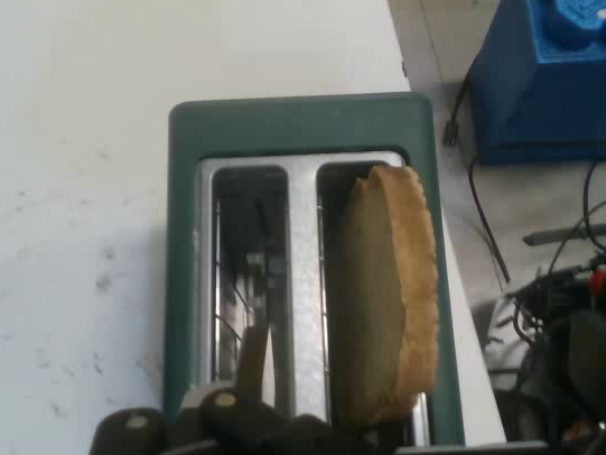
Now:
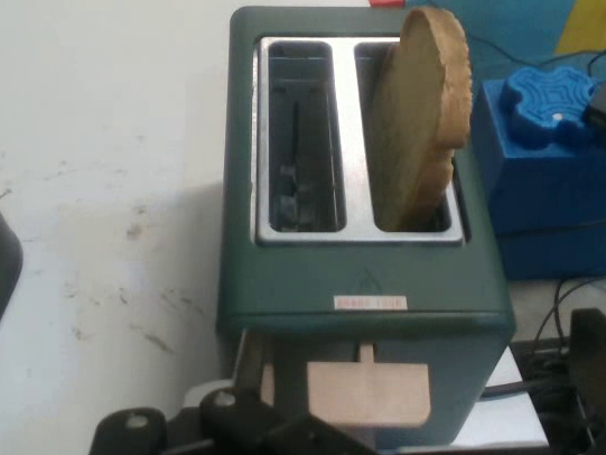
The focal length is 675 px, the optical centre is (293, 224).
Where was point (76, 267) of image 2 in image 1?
[47, 329]
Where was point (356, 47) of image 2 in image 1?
[320, 171]
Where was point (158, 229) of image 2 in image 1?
[129, 278]
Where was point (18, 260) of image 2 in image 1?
out of view
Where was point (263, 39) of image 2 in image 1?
[207, 161]
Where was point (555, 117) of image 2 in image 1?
[599, 14]
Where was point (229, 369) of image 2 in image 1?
out of view
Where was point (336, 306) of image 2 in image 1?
out of view
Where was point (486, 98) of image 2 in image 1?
out of view
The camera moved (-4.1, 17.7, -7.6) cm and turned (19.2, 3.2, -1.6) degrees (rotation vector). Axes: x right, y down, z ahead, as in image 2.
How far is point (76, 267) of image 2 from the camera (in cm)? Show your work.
Match in image 1: (47, 329)
Lens distortion: small
Corrected for the turn = (47, 329) rotated by (-19.2, -3.2, 1.6) degrees = (-36, 581)
Disparity in y = 581 − 267 = 314 px
Pixels from centre = 581 − 224 = 357 px
Depth = (focal length × move down − pixels from centre × move ahead) ÷ disparity = (675 × 17.7 − 357 × (-7.6)) ÷ 314 = (11947.5 − (-2713.2)) ÷ 314 = 14660.7 ÷ 314 = 46.7 cm
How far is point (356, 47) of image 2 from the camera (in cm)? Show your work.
Match in image 1: (320, 171)
Lens distortion: small
Corrected for the turn = (320, 171) rotated by (-19.2, -3.2, 1.6) degrees = (280, 401)
Disparity in y = 401 − 47 = 354 px
Pixels from centre = 401 − 224 = 177 px
Depth = (focal length × move down − pixels from centre × move ahead) ÷ disparity = (675 × 17.7 − 177 × (-7.6)) ÷ 354 = (11947.5 − (-1345.2)) ÷ 354 = 13292.7 ÷ 354 = 37.6 cm
